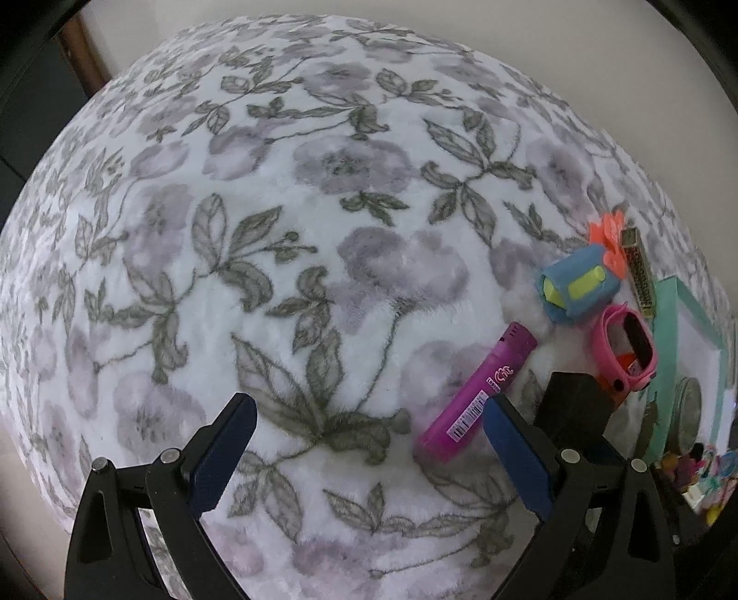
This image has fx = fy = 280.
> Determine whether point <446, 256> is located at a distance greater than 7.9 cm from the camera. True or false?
true
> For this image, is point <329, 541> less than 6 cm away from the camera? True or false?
false
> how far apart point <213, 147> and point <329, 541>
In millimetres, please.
260 mm
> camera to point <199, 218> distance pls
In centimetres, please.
14.2 cm
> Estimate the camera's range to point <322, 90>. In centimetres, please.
17.5 cm
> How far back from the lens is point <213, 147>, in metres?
0.156 m
